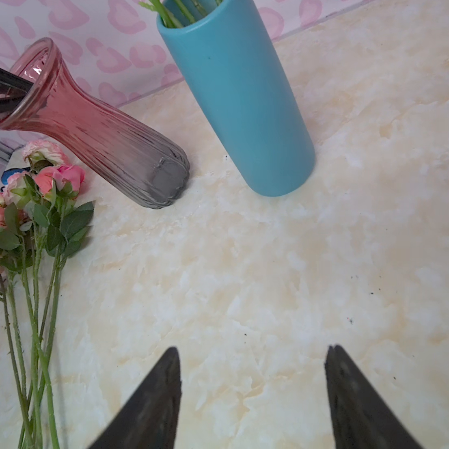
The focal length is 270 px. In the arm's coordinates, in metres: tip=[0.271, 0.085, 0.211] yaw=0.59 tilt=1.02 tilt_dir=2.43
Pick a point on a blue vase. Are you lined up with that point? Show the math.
Blue vase: pixel (222, 50)
Going straight down, the gripper lands at: (333, 363)
Error right in the picture ≈ -0.020 m
Error up in the picture ≈ 0.183 m
Picture right, in the arm's axes = (cos(yaw), sin(yaw)) = (cos(0.59), sin(0.59)) = (0.831, 0.556)
Picture up, in the arm's axes = (-sin(yaw), cos(yaw)) = (-0.556, 0.831)
Move = error right × picture right + error up × picture up = -0.020 × (0.831, 0.556) + 0.183 × (-0.556, 0.831) = (-0.118, 0.141) m
Goal = tip + move = (0.271, 0.085) + (-0.118, 0.141) = (0.153, 0.226) m
Distance to move = √((-0.118)² + 0.141²) = 0.184 m
Lined up (within 0.02 m)? 0.184 ≥ 0.02, so no
